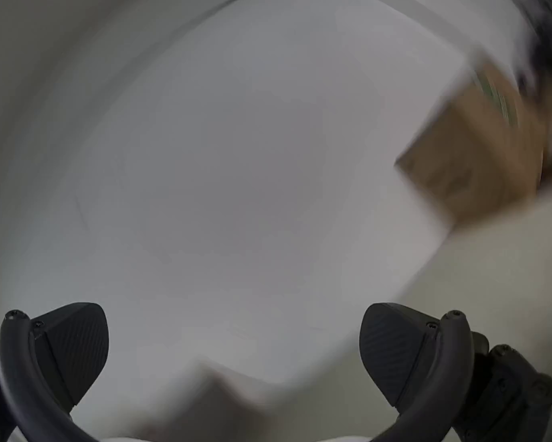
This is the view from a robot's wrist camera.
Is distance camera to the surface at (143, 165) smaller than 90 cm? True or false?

False.

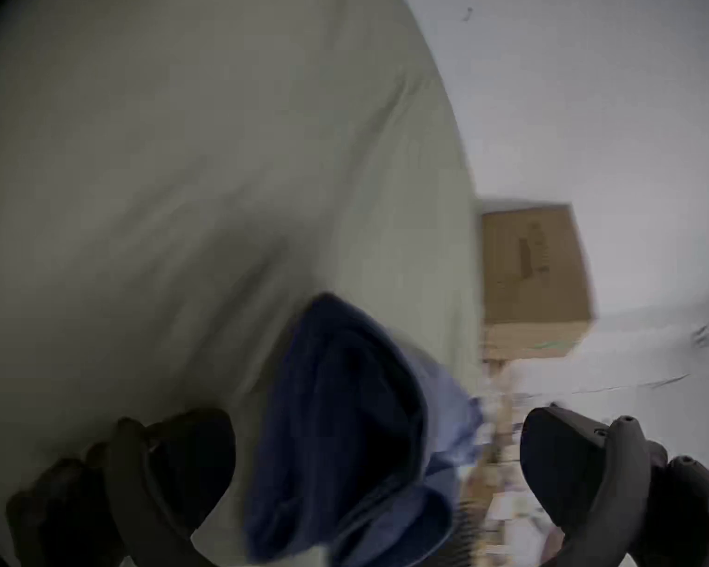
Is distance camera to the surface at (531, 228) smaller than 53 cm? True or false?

False.

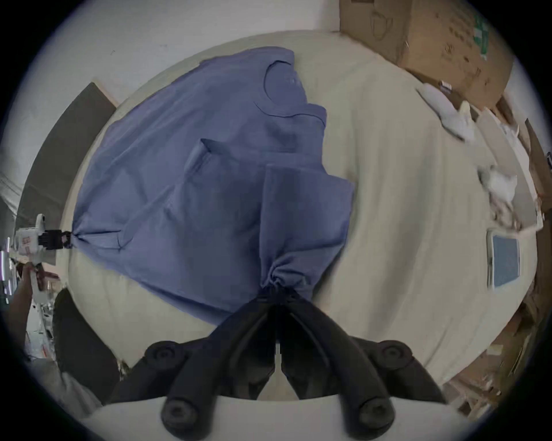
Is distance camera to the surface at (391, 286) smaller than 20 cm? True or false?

True.

